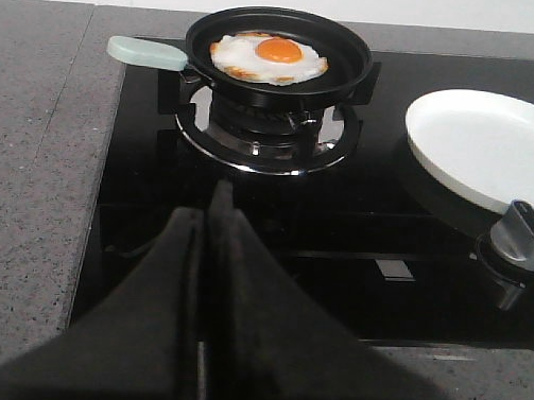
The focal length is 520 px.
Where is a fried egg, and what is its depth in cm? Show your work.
Pixel: (248, 55)
Endpoints: (211, 52), (327, 65)
Span in the image = sqrt((327 - 211)**2 + (65 - 52)**2) = 117 px
Real span ~ 10.6 cm
Depth = focal length * real span / span in the image = 520 * 10.6 / 117 = 47.1 cm
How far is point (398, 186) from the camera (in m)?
0.449
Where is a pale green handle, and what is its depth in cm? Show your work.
Pixel: (131, 50)
Endpoints: (107, 47), (187, 60)
Span in the image = sqrt((187 - 107)**2 + (60 - 47)**2) = 81 px
Real span ~ 6.2 cm
Depth = focal length * real span / span in the image = 520 * 6.2 / 81 = 39.8 cm
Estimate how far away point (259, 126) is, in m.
0.459
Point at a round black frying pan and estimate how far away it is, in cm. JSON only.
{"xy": [333, 41], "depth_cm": 49.8}
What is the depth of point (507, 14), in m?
0.754
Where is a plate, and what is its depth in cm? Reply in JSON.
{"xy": [482, 142], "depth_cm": 50.3}
